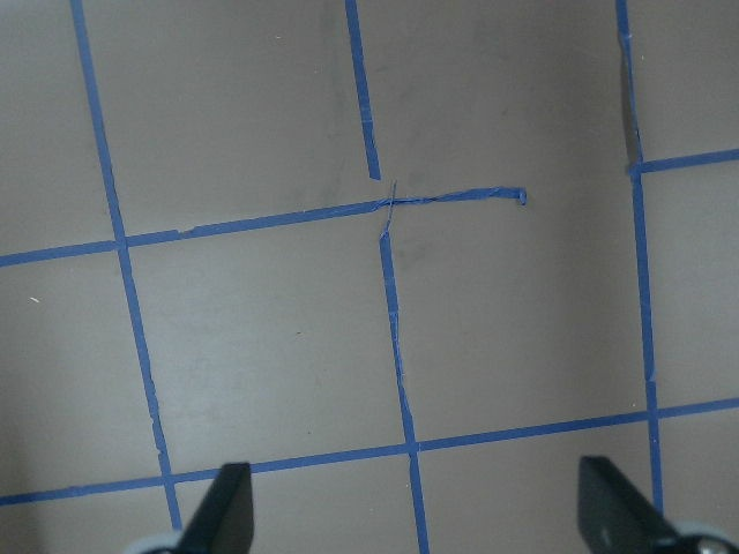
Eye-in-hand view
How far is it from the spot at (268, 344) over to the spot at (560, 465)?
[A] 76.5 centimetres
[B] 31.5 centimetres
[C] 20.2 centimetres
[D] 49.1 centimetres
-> B
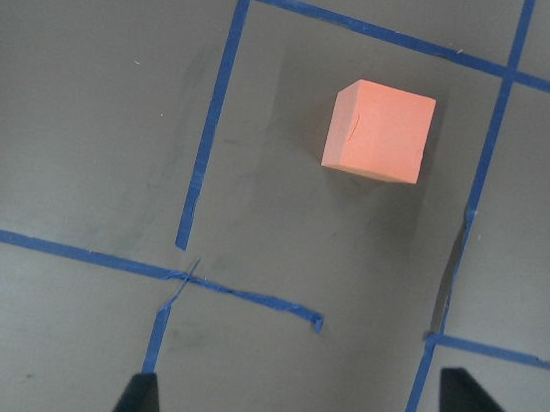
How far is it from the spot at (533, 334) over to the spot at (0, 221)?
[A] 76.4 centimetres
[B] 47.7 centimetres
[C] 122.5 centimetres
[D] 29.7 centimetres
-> B
